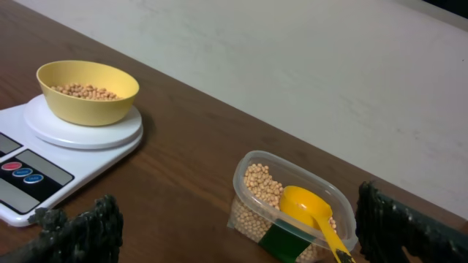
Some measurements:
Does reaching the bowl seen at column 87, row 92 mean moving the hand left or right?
Left, no doubt.
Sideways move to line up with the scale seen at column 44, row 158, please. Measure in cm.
For the scale seen at column 44, row 158: 21.0 centimetres to the left.
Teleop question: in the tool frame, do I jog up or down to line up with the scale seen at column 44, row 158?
In the end effector's frame, the vertical direction toward the scale seen at column 44, row 158 is down.
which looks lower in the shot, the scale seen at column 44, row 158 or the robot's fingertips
In the shot, the robot's fingertips appear lower than the scale seen at column 44, row 158.
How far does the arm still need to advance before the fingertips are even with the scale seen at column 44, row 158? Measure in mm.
Something like 152 millimetres.
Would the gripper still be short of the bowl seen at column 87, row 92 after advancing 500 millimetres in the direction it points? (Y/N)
N
